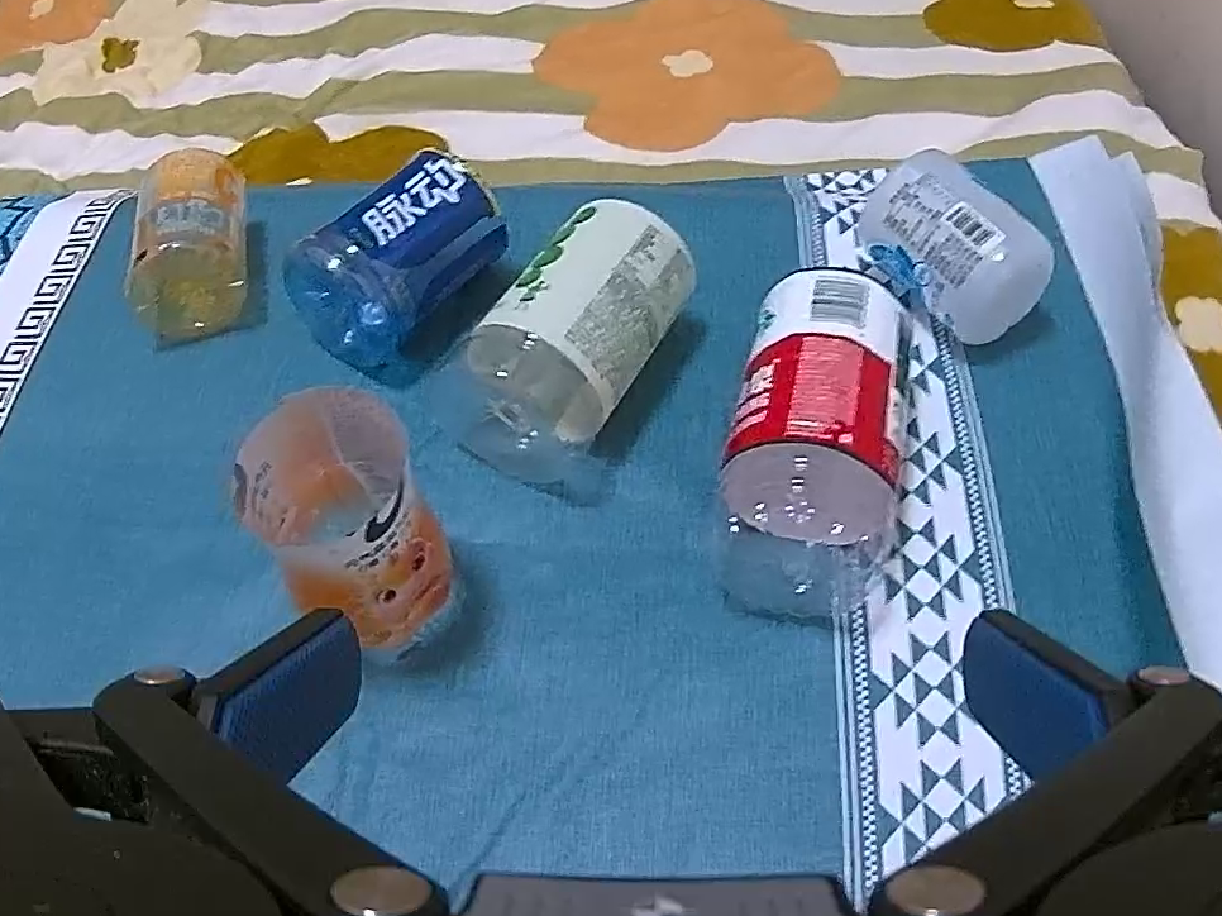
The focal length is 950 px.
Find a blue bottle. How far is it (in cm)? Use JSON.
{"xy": [394, 268], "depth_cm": 37.5}
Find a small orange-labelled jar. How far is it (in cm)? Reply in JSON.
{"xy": [187, 242], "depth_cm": 38.8}
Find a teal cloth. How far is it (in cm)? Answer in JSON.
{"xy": [616, 693], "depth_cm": 31.7}
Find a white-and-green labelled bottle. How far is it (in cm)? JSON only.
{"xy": [578, 338], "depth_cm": 34.3}
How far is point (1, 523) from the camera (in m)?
0.354
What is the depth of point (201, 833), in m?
0.064
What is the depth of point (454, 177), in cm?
39.8
